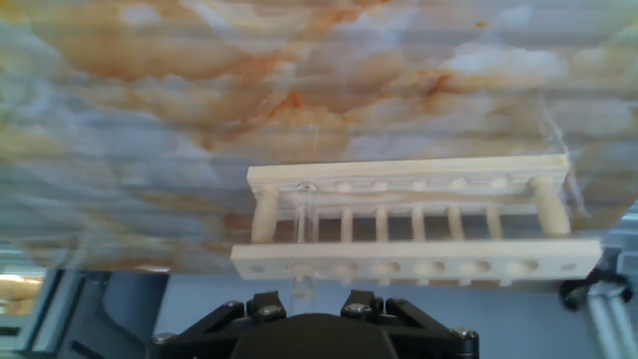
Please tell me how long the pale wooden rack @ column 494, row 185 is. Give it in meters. approx. 0.213m
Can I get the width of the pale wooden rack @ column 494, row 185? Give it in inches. approx. 3.3in
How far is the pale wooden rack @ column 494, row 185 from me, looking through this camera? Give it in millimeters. approx. 334mm
